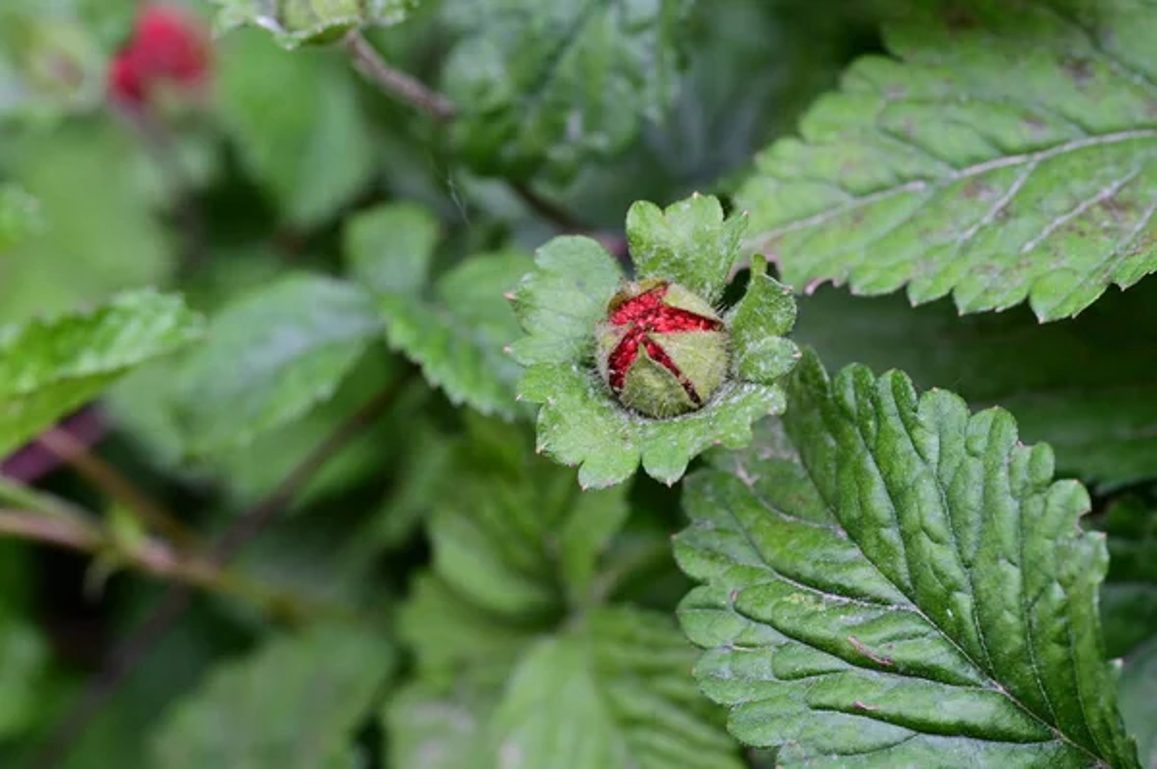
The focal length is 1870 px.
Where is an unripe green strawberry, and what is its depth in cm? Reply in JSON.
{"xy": [662, 349], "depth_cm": 15.7}
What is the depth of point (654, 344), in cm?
15.7
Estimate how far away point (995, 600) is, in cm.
15.3
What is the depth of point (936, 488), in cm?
15.6
